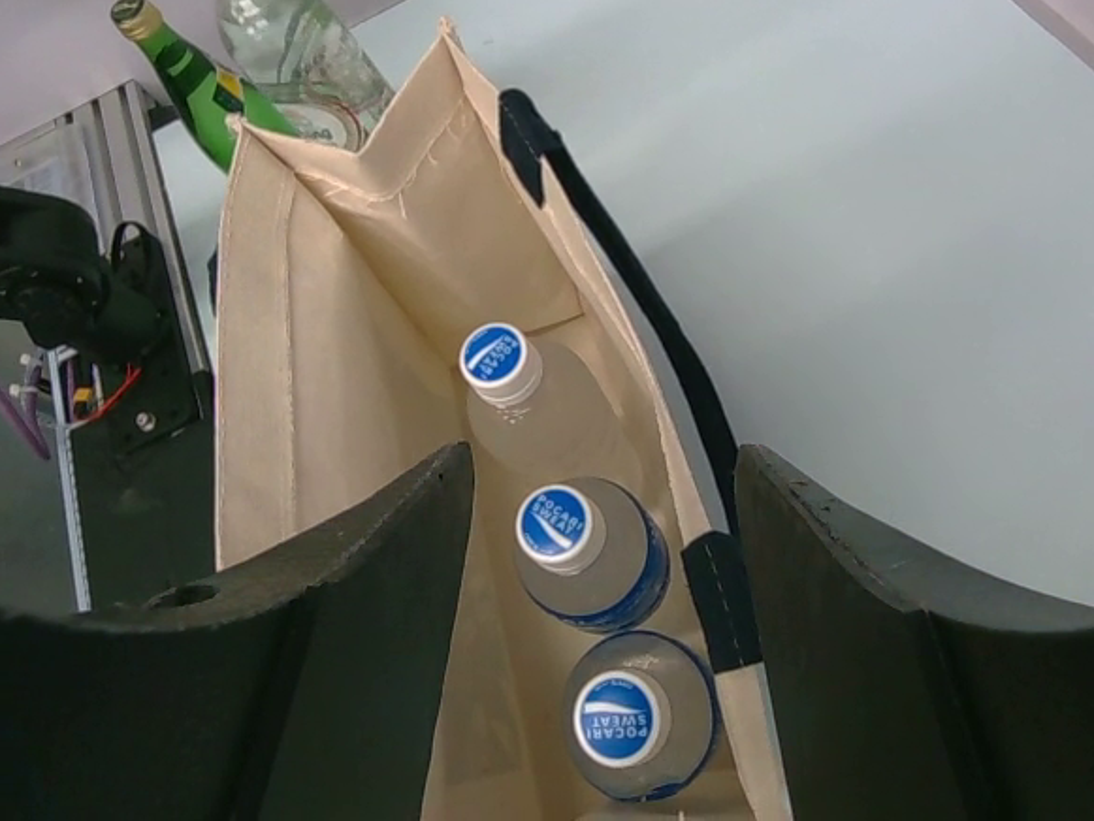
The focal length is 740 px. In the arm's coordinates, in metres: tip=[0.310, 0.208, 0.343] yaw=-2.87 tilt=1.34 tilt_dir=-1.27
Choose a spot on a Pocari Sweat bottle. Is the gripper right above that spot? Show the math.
Pocari Sweat bottle: at (594, 565)
Spot straight below the gripper: (675, 604)
Offset right in the picture ≈ -0.027 m
Offset up in the picture ≈ 0.008 m
Picture right, in the arm's axes = (cos(yaw), sin(yaw)) = (cos(-2.87), sin(-2.87)) = (-0.963, -0.268)
Picture up, in the arm's axes = (-sin(yaw), cos(yaw)) = (0.268, -0.963)
Move = offset right · picture right + offset up · picture up = -0.027 · (-0.963, -0.268) + 0.008 · (0.268, -0.963) = (0.028, 0.000) m
Goal = tip + move = (0.310, 0.208) + (0.028, 0.000) = (0.338, 0.208) m
Distance to move = √(0.028² + 0.000²) = 0.028 m
Lined up (within 0.02 m)? 0.028 ≥ 0.02, so no
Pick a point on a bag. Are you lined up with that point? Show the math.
Bag: at (364, 260)
Spot straight below the gripper: (675, 604)
Offset right in the picture ≈ -0.150 m
Offset up in the picture ≈ 0.167 m
Picture right, in the arm's axes = (cos(yaw), sin(yaw)) = (cos(-2.87), sin(-2.87)) = (-0.963, -0.268)
Picture up, in the arm's axes = (-sin(yaw), cos(yaw)) = (0.268, -0.963)
Move = offset right · picture right + offset up · picture up = -0.150 · (-0.963, -0.268) + 0.167 · (0.268, -0.963) = (0.189, -0.121) m
Goal = tip + move = (0.310, 0.208) + (0.189, -0.121) = (0.499, 0.087) m
Distance to move = √(0.189² + (-0.121)²) = 0.224 m
Lined up (within 0.02 m)? 0.224 ≥ 0.02, so no
